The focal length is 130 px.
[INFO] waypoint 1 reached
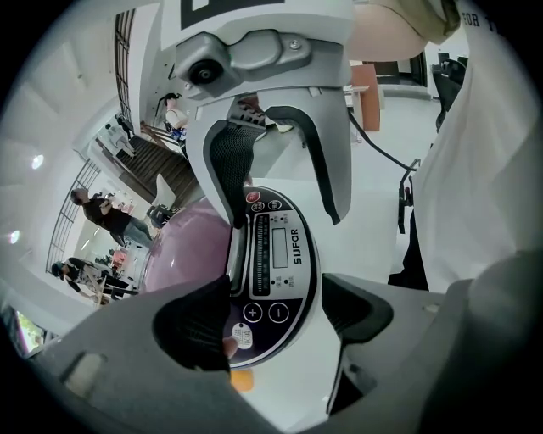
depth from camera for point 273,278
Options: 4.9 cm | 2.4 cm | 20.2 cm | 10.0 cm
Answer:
10.0 cm
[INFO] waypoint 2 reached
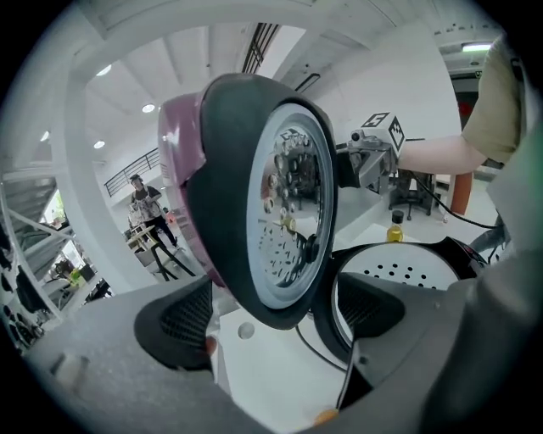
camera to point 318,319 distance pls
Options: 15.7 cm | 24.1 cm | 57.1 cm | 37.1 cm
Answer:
15.7 cm
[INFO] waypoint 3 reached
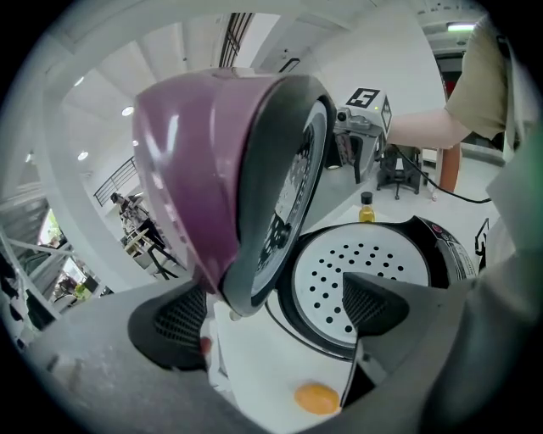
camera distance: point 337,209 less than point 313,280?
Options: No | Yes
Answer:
No
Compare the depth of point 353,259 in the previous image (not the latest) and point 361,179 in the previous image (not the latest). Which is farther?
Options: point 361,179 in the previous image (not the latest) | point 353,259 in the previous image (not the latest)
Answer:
point 353,259 in the previous image (not the latest)
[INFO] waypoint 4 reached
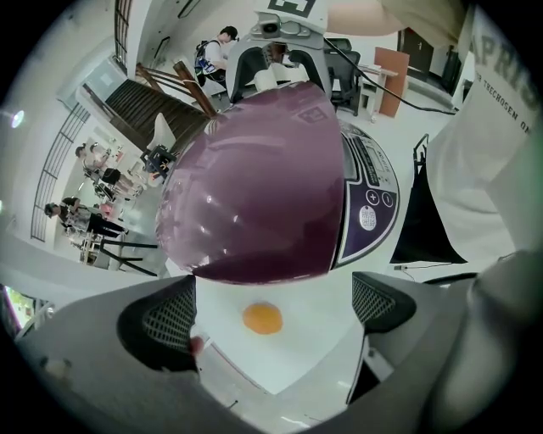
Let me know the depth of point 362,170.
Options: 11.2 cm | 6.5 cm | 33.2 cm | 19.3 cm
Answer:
11.2 cm
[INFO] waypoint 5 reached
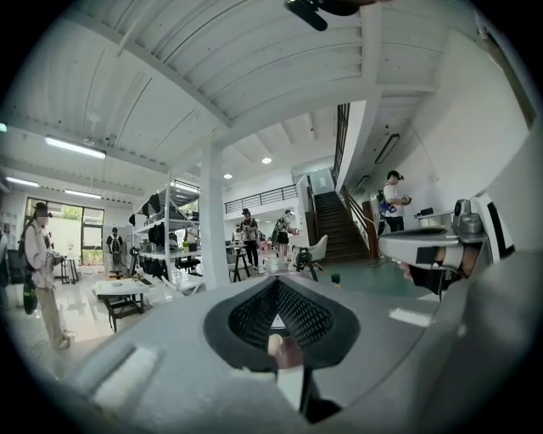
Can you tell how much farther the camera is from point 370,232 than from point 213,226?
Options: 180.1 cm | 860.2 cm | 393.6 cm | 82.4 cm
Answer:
82.4 cm
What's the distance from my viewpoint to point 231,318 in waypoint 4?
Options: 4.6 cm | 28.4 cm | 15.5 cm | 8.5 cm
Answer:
28.4 cm
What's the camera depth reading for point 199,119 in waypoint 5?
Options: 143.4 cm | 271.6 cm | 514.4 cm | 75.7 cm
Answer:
143.4 cm
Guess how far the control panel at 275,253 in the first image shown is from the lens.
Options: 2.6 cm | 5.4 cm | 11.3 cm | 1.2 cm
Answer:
11.3 cm
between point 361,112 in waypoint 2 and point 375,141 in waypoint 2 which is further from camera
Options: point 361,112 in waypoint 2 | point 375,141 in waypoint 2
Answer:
point 361,112 in waypoint 2
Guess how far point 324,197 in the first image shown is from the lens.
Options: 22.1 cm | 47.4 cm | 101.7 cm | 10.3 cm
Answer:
10.3 cm
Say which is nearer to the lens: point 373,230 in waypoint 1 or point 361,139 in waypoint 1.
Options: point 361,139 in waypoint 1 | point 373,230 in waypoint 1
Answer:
point 373,230 in waypoint 1
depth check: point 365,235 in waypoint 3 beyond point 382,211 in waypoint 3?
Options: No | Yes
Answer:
No
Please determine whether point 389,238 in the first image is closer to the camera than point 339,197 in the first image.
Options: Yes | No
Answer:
No
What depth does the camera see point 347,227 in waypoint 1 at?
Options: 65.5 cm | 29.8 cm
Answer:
29.8 cm
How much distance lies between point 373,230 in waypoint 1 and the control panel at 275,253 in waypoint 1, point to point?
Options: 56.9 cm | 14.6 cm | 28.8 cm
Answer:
28.8 cm
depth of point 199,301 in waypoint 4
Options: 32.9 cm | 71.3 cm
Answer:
32.9 cm
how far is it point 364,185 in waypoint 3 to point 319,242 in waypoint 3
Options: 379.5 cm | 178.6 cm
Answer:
178.6 cm
